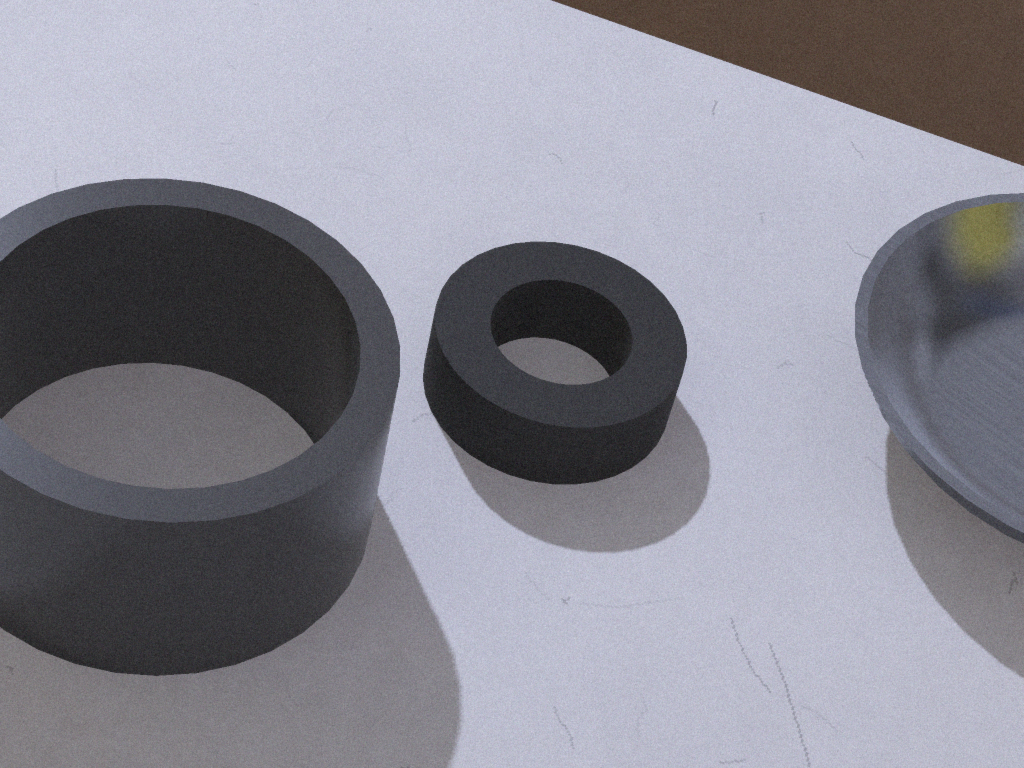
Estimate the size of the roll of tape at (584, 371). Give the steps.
True span ≈ 5.5 cm
Edges: (431, 328), (674, 397)
Span in pixels = √((674 − 431)² + (397 − 328)²) = 253 px
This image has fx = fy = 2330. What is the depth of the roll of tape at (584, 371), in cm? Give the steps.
Depth = focal length × true span ÷ span in pixels = 2330 × 5.5 ÷ 253 = 50.7 cm
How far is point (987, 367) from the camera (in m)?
0.552
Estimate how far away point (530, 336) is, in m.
0.539
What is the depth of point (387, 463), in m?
0.506
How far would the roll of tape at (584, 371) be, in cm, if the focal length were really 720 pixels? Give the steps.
Depth = focal length × true span ÷ span in pixels = 720 × 5.5 ÷ 253 = 15.7 cm
